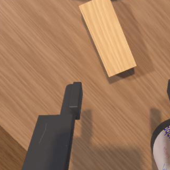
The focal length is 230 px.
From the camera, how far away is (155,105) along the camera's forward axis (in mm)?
253

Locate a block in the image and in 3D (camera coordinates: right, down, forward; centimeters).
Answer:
(107, 35), at (2.2, -4.7, 21.7)

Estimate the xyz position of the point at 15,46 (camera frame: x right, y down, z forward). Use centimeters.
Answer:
(-7.2, -4.1, 25.0)

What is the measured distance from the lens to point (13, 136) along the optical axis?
276mm

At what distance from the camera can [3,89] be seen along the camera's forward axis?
0.26 meters

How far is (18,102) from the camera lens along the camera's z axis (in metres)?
0.27

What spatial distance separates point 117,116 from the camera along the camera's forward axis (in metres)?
0.26

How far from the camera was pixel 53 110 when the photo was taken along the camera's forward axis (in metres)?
0.26

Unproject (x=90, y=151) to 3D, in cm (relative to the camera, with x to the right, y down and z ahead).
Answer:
(0.6, 7.6, 27.3)

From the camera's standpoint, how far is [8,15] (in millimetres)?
242

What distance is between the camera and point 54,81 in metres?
0.26
